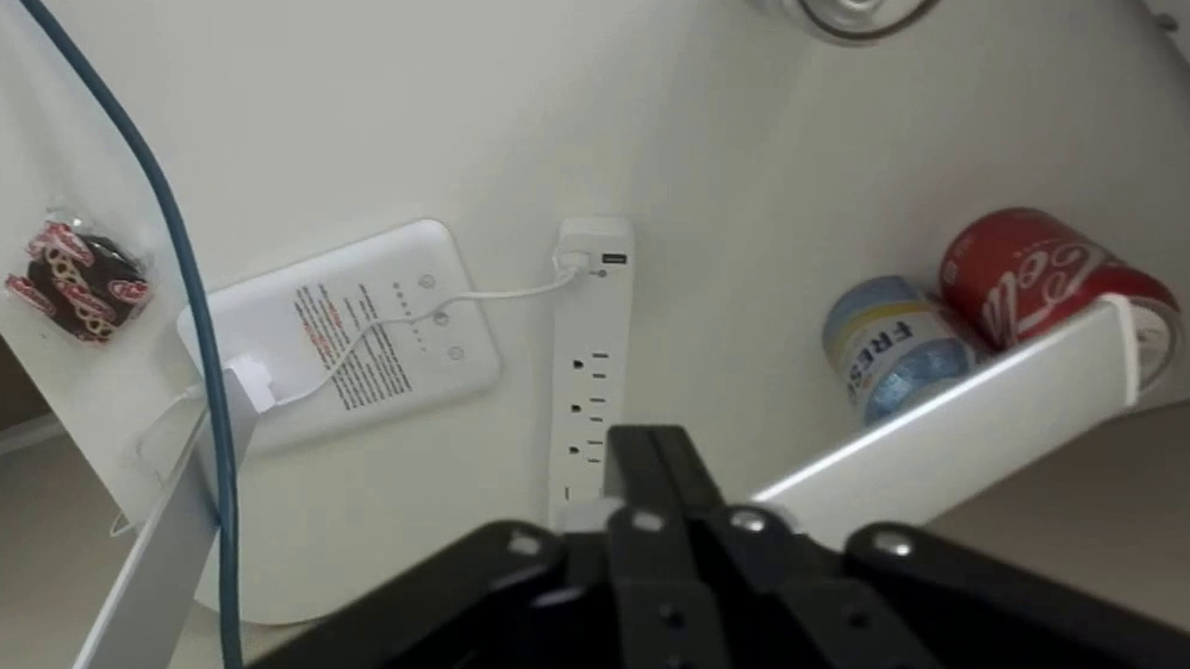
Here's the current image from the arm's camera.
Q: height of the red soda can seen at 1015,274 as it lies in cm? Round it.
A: approximately 12cm
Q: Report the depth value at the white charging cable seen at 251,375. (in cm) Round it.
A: approximately 54cm
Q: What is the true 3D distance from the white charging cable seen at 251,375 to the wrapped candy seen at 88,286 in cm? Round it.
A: approximately 11cm
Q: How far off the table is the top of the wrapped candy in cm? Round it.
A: approximately 4cm
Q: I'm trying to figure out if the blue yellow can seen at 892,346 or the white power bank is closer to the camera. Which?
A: the blue yellow can
